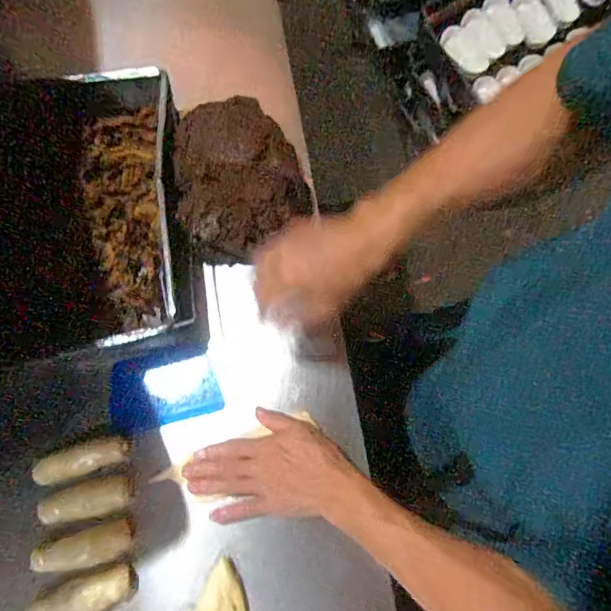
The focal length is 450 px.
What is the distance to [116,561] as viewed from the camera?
43.8 cm

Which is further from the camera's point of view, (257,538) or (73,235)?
(73,235)

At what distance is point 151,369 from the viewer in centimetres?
51.4

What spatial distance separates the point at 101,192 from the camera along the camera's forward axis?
0.556 meters

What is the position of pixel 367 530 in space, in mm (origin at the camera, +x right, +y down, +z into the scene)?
(55, 203, 396)

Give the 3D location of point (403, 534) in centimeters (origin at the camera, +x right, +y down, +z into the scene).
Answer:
(8.2, 19.6, 37.6)

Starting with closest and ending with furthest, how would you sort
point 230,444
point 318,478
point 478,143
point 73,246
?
point 478,143 → point 318,478 → point 230,444 → point 73,246

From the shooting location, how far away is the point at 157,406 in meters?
0.502

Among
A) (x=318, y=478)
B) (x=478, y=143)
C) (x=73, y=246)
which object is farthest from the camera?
(x=73, y=246)

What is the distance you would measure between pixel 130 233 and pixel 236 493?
1.106 feet

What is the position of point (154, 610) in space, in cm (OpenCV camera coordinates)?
(-15.4, 31.1, 43.0)

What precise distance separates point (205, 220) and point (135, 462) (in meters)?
0.288

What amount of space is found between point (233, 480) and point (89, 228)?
35.0 centimetres

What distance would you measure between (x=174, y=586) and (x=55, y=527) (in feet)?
0.466

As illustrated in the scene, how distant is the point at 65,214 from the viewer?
1.776 ft

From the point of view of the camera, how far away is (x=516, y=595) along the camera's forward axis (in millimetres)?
323

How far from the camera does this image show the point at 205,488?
46.1 centimetres

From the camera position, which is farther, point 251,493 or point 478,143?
point 251,493

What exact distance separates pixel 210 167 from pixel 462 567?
0.484 m

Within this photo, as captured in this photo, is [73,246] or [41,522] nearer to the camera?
[41,522]

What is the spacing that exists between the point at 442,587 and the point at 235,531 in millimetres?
214

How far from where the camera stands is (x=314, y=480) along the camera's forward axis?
42.8 cm

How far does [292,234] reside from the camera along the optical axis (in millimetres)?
386
